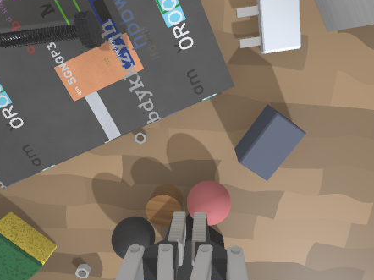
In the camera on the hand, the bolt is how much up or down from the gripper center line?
11.3cm up
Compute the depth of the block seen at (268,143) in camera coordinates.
21.9cm
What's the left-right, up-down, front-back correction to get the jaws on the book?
9.8cm left, 7.8cm up and 7.7cm forward
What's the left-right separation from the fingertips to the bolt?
7.2cm left
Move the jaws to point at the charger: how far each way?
6.2cm right and 12.0cm up
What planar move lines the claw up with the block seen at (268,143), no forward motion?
5.8cm right and 3.2cm up
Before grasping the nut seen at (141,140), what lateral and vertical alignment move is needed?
4.9cm left and 2.4cm up
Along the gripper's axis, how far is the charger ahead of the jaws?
8.4cm
